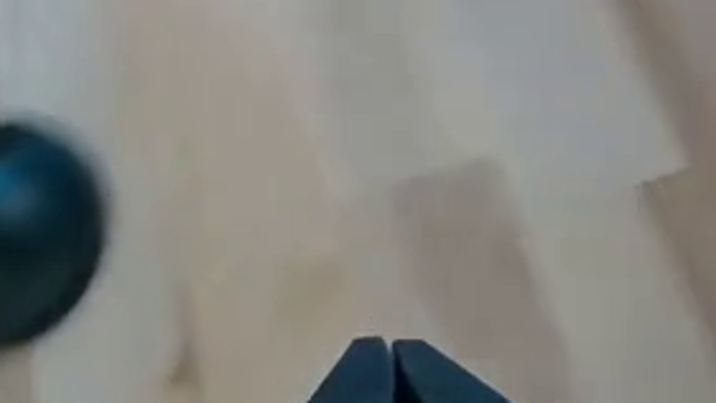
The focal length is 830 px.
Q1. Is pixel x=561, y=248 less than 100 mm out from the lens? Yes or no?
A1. no

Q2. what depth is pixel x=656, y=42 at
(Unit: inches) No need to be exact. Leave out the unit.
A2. 9

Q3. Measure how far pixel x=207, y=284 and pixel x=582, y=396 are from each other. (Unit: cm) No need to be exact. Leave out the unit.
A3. 10

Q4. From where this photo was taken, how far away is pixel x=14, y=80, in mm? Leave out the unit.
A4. 252

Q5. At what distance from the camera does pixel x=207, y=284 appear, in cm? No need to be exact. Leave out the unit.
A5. 22

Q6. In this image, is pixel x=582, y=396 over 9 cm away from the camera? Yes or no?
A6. yes

